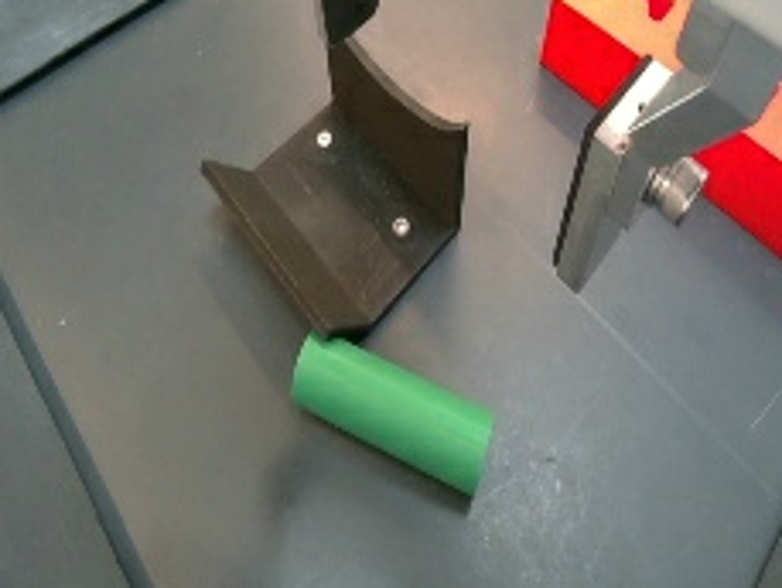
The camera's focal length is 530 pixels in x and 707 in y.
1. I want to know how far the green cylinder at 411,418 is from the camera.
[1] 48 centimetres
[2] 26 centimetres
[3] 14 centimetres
[2] 26 centimetres
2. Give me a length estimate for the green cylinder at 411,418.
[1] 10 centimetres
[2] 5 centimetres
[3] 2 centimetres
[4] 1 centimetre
[1] 10 centimetres
